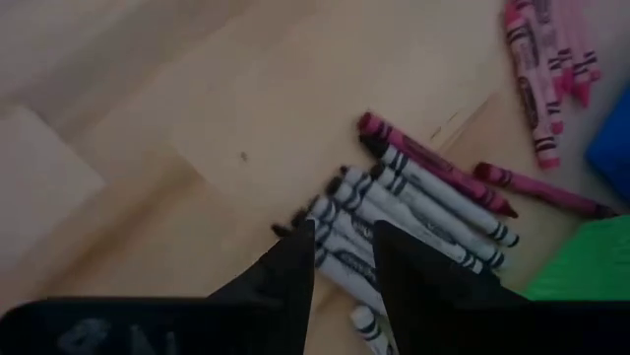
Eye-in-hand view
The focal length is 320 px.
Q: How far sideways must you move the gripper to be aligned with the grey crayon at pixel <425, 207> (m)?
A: 0.038 meters right.
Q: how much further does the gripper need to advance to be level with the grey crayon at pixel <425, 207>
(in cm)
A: About 3.2 centimeters.
